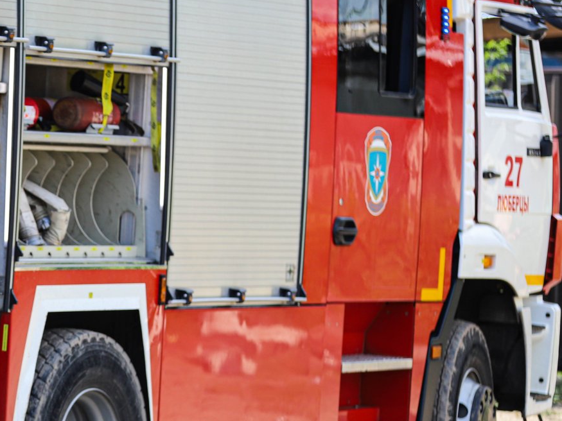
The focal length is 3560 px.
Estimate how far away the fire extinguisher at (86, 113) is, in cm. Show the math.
Opposite edges: (52, 113), (120, 113)
Real size ~ 31.9 cm
Size in the image = 120 - 52 = 68 px
Depth = focal length * real size / size in the image = 3560 * 31.9 / 68 = 1670.1 cm
